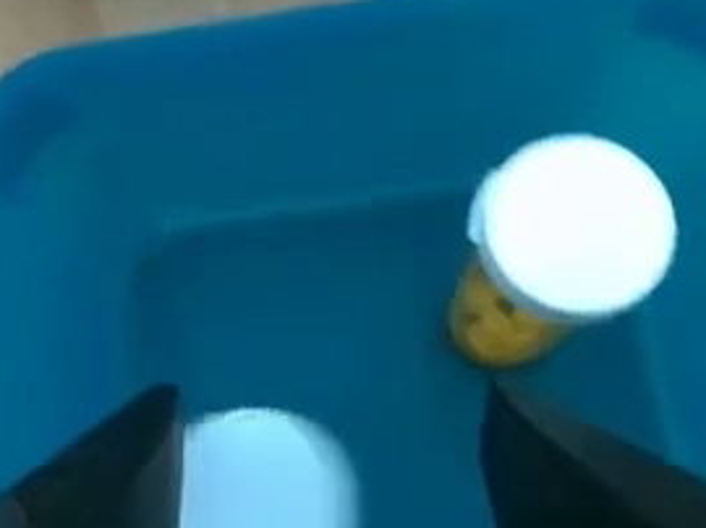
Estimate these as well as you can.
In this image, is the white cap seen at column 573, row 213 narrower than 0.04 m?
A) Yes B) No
A) Yes
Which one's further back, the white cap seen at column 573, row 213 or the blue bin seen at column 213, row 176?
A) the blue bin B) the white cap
A) the blue bin
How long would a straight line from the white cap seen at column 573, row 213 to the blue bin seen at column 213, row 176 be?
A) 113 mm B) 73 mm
B) 73 mm
